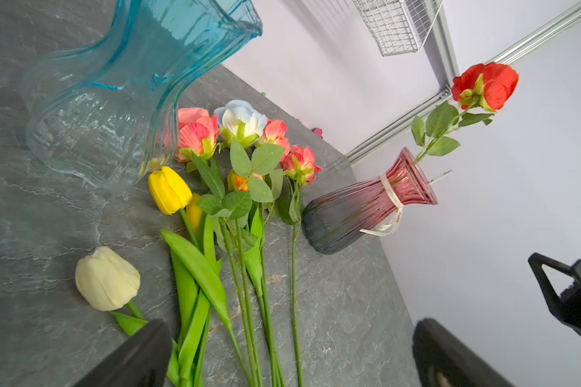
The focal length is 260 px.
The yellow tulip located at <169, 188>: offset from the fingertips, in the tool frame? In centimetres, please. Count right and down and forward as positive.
-11.5, 2.5, 15.9
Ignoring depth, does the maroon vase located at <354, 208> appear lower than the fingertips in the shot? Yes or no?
No.
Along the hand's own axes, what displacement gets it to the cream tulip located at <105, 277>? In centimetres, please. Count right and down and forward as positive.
-13.1, 4.8, 7.4
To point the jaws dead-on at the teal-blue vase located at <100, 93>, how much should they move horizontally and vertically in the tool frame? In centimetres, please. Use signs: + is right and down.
-13.0, -6.3
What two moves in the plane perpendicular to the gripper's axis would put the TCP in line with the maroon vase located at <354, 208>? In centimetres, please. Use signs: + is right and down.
11.5, 14.2
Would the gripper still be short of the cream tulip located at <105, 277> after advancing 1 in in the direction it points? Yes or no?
Yes.
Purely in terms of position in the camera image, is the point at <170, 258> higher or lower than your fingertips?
Higher.
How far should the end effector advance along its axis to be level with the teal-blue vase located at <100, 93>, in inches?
4.9
